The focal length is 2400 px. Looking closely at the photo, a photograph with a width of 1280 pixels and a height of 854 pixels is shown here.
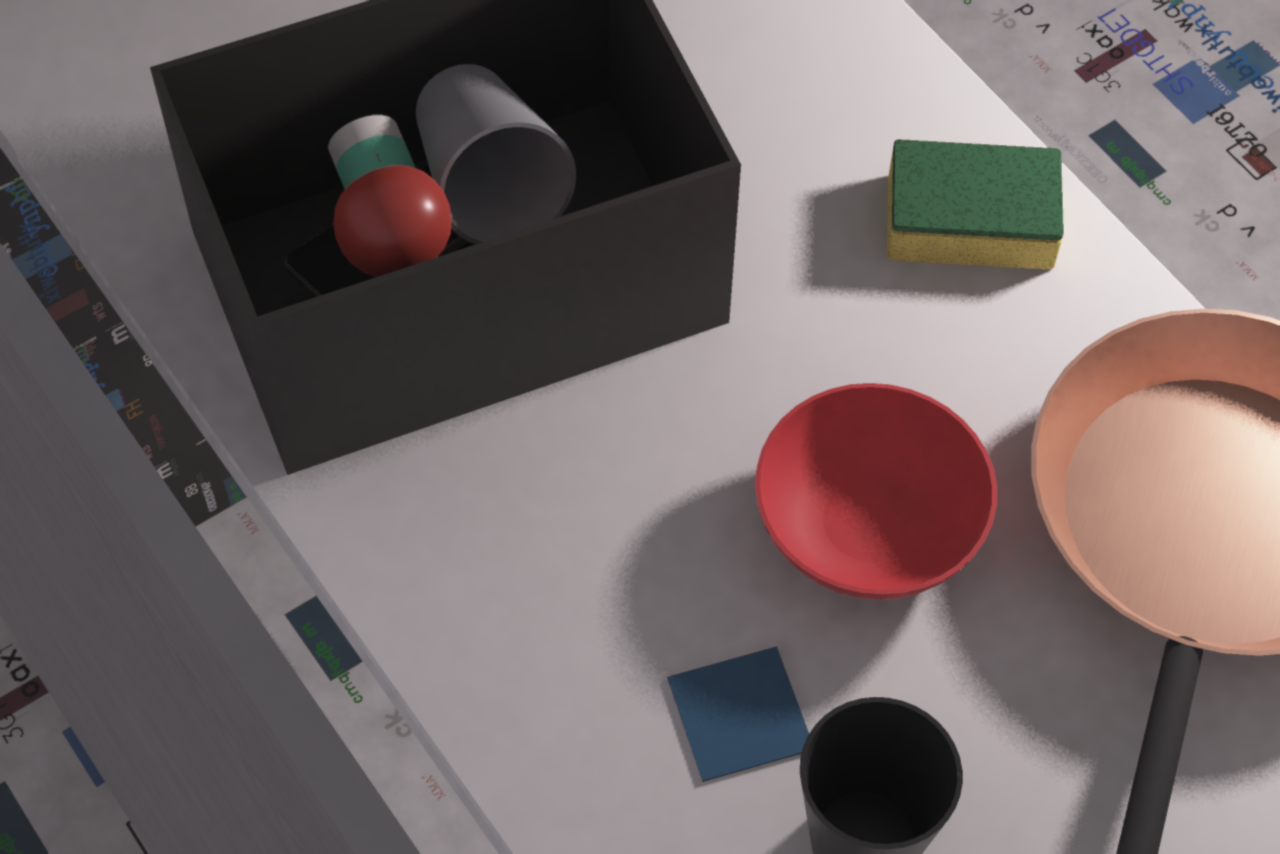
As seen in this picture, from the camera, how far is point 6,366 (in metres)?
1.073

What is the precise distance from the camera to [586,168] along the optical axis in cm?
161.0

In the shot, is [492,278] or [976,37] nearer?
[492,278]

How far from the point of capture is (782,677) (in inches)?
55.91

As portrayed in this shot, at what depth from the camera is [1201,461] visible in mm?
1497

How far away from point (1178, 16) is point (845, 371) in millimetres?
1464

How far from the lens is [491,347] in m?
1.462

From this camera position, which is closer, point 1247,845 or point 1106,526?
point 1247,845

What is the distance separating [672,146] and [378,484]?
0.929 ft

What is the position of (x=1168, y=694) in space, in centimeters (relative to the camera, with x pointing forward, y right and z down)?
(136.4, 30.1, 15.2)

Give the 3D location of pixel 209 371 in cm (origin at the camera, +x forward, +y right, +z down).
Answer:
(152.9, -27.5, -3.5)

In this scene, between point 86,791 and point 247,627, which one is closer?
point 247,627

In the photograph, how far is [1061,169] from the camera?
1.567 metres

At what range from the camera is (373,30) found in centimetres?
148.3

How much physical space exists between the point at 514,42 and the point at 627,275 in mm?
195

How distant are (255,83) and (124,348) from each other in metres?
0.734

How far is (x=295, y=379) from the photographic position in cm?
140.6
